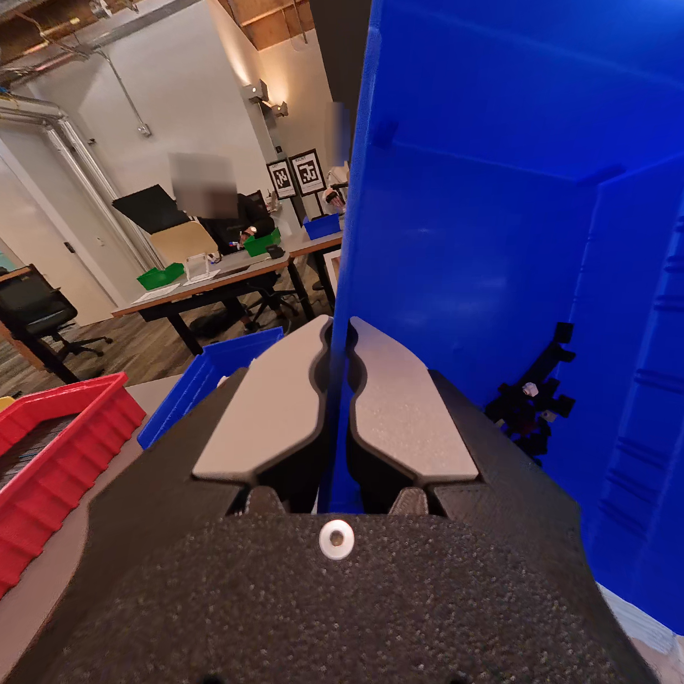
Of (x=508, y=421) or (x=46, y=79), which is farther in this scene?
(x=46, y=79)

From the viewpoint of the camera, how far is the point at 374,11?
0.315 feet

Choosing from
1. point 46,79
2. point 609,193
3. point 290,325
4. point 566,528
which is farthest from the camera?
point 46,79

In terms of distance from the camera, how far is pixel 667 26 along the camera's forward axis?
4.65 inches

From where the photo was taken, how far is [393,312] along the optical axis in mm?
199

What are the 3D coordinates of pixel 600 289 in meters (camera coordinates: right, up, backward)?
(0.183, 0.037, -0.203)

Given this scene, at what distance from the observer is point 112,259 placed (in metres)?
4.32

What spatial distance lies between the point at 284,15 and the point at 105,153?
11.273 ft

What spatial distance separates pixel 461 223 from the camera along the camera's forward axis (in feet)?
0.65

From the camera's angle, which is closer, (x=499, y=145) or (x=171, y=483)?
(x=171, y=483)

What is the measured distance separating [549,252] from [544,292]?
0.03 meters

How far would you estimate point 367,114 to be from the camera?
9.7cm

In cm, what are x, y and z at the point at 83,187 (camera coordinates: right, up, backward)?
(-365.6, 218.5, -405.9)

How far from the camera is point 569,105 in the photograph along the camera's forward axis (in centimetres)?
15.3

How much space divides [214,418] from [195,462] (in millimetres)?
13

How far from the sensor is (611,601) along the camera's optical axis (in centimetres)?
23.0

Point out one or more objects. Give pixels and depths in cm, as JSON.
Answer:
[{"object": "tilted blue bin", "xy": [481, 222], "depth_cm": 19.9}]

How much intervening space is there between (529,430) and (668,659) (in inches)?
7.55
